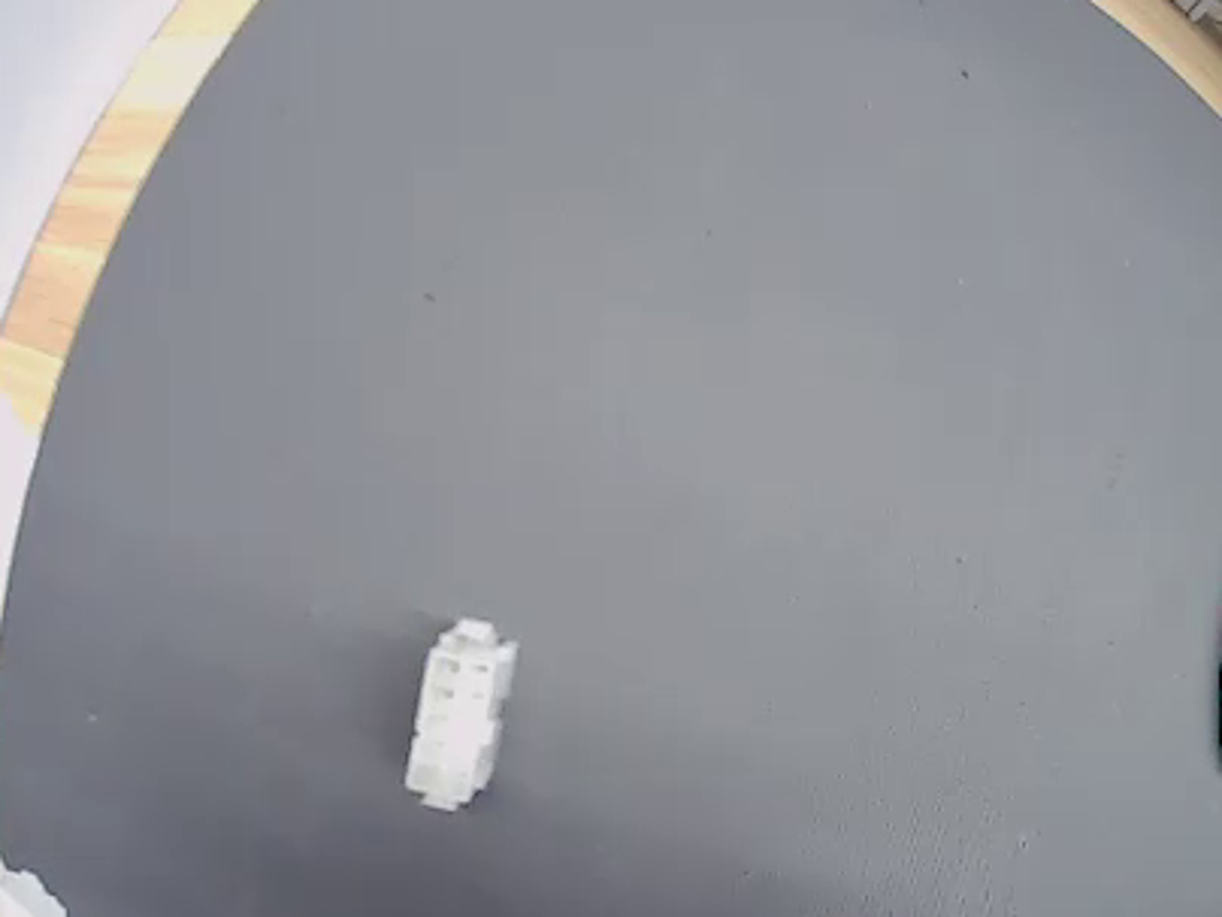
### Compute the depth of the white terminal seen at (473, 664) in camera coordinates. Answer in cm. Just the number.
12.3

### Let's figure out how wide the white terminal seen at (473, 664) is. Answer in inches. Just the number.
0.5

